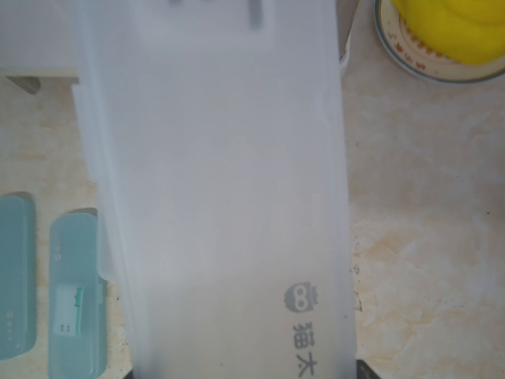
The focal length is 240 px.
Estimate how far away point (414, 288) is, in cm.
29.3
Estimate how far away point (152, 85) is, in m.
0.06
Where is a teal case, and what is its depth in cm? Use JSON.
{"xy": [77, 286], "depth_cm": 32.9}
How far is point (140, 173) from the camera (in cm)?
6.7
